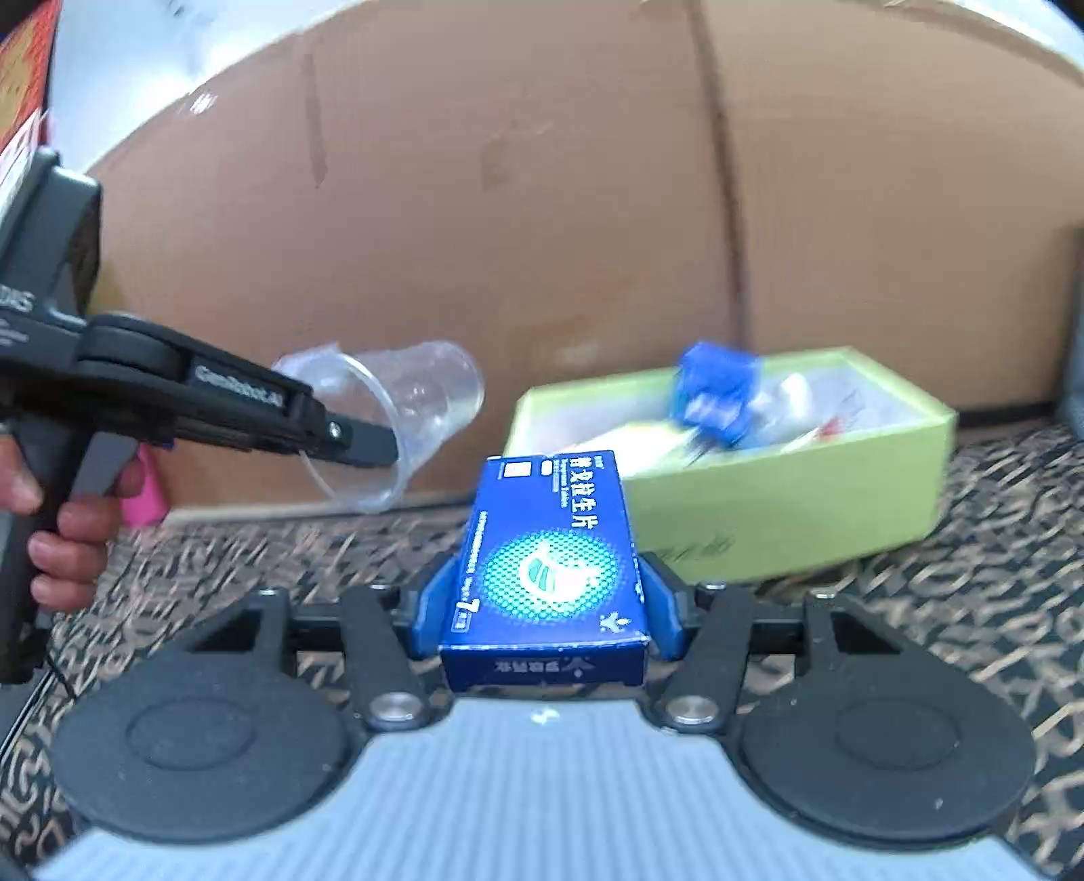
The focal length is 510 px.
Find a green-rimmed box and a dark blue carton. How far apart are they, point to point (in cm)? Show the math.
Green-rimmed box: at (765, 512), depth ≈ 24.8 cm
Dark blue carton: at (547, 598), depth ≈ 10.5 cm
Offset across the image ≈ 11.6 cm
Depth offset = 24.8 − 10.5 = 14.3 cm
Straight-line distance = √(offset across the image² + depth offset²) = √(11.6² + 14.3²) = 18.4 cm
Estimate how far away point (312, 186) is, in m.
0.354
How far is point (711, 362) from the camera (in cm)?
31.8
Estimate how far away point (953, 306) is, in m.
0.333
